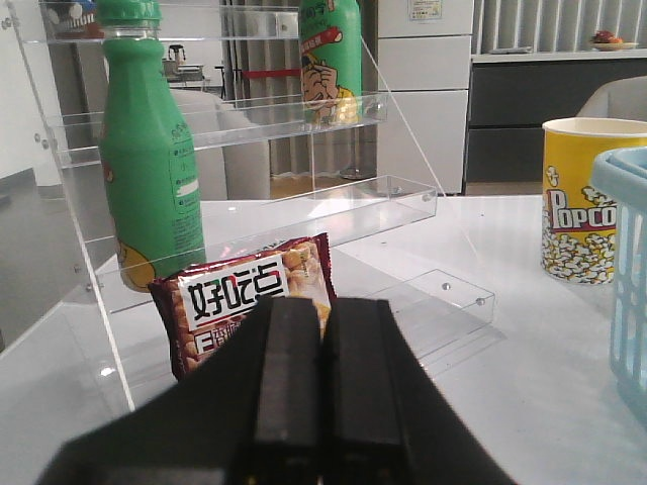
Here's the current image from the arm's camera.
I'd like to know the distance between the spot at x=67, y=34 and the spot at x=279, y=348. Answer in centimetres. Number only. 44.9
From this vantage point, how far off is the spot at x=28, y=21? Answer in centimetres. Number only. 42.6
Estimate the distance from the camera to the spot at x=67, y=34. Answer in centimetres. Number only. 43.8
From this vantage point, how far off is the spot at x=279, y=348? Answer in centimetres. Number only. 9.2
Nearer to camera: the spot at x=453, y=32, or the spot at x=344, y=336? spot at x=344, y=336
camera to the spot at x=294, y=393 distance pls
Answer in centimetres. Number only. 8.0
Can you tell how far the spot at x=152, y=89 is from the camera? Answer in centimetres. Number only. 34.6
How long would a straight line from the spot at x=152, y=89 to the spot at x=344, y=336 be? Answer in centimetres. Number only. 30.2
